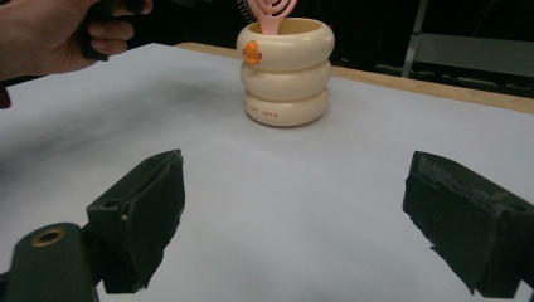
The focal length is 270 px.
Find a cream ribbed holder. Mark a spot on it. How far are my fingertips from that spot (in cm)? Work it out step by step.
Where the fingertips would meet: at (288, 166), depth ≈ 11.2 cm
Cream ribbed holder: at (286, 66), depth ≈ 26.4 cm
Ahead = object depth - fingertip depth = 26.4 - 11.2 = 15.2 cm
Right of the fingertips ≈ 1.0 cm
Down from the fingertips ≈ -8.8 cm
Total distance = √(ahead² + right² + down²) = √(15.2² + 1.0² + (-8.8)²) = 17.6 cm
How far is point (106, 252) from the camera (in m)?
0.063
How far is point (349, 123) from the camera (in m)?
0.309
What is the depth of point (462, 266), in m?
0.069
